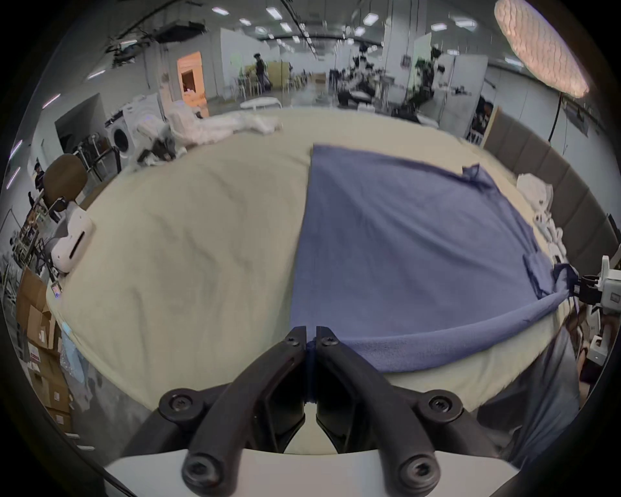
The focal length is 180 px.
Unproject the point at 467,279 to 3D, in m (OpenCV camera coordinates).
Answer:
(0.213, 0.042, 0.187)

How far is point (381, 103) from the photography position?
2.936 m

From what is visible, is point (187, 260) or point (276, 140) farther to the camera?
point (276, 140)

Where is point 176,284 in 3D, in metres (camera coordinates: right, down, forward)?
(-0.164, 0.043, 0.181)

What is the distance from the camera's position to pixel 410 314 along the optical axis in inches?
6.53

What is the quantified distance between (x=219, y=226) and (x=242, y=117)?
1.637 feet

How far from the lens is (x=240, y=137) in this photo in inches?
18.26

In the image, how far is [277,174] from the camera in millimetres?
320

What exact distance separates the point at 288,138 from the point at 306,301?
0.445 metres

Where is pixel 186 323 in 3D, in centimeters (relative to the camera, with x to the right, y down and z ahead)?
(-13.2, 7.9, 15.5)

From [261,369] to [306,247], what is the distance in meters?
0.165

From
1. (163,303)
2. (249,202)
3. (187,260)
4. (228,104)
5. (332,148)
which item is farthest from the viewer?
(228,104)

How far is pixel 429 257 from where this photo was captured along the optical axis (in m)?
0.208

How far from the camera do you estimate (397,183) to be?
0.300 metres

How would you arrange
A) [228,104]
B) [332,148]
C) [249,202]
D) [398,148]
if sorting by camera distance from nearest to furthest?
[249,202]
[332,148]
[398,148]
[228,104]

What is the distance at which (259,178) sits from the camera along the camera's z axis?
312 mm

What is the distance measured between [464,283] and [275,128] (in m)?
0.613

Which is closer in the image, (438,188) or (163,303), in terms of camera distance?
(163,303)

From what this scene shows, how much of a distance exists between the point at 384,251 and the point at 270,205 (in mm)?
174

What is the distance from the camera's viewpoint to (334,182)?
302 mm

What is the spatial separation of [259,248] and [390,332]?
173 mm

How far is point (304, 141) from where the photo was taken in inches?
16.89

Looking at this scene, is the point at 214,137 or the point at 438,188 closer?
the point at 438,188
